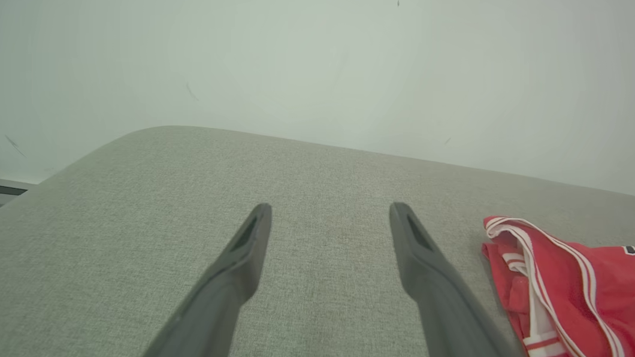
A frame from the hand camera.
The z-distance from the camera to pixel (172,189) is 0.31m.
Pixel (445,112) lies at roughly 0.63m from the camera.
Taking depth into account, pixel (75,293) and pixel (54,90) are 0.62m apart.
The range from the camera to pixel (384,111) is 0.63m.
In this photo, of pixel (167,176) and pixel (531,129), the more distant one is pixel (531,129).
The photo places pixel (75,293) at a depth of 0.20m.
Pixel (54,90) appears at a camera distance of 0.62m.
